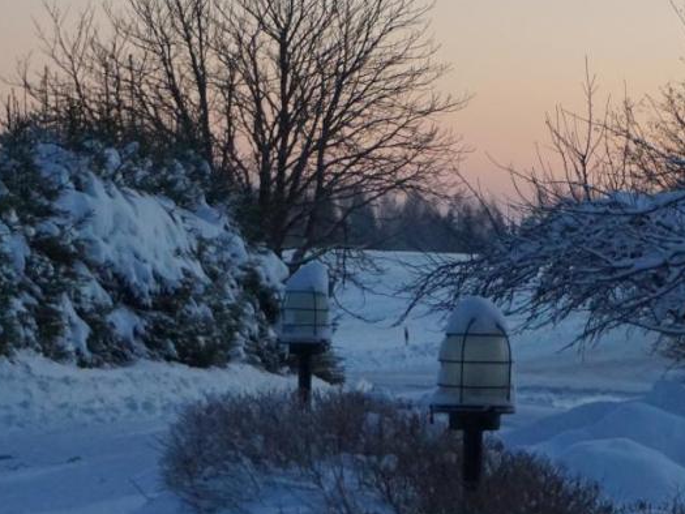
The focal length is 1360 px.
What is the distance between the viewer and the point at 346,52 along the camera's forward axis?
31.0 meters

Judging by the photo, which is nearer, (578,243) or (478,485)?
(478,485)

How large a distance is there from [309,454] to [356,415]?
1.07 metres

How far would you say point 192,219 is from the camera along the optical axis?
24.4m

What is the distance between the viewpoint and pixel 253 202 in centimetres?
2976

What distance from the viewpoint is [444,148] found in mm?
31093

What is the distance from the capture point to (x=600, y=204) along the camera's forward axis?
12927 millimetres

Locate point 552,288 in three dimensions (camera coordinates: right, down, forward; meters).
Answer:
(2.07, 0.32, 13.32)

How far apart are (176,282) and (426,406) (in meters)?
11.8

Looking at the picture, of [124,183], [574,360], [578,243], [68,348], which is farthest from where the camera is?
[574,360]

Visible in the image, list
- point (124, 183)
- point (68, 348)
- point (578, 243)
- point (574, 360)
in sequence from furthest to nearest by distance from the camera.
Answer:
point (574, 360)
point (124, 183)
point (68, 348)
point (578, 243)

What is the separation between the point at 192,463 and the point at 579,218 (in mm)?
6400

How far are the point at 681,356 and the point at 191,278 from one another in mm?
7952

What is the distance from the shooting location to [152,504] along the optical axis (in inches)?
310

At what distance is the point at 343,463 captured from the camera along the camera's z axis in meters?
7.09

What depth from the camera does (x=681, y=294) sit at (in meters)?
12.4

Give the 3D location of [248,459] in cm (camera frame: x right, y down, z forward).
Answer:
(-51, 112, 755)

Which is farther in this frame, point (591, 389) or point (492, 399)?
point (591, 389)

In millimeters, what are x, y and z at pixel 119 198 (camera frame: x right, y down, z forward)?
(-3527, -920, 21873)

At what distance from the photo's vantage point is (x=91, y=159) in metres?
22.0

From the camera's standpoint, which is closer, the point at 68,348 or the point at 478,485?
the point at 478,485

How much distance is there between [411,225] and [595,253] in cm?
1337

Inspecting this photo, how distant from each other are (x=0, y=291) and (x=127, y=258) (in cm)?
341
